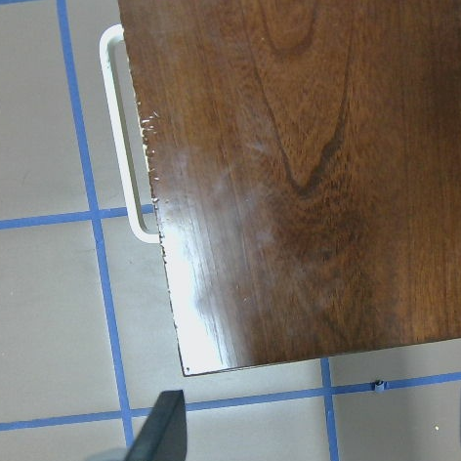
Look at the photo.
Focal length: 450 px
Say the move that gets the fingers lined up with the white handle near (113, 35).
142 millimeters to the left, 185 millimeters up
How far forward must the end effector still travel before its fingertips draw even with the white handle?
about 199 millimeters
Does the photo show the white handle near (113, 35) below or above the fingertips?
above
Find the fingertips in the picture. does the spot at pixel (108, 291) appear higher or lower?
higher
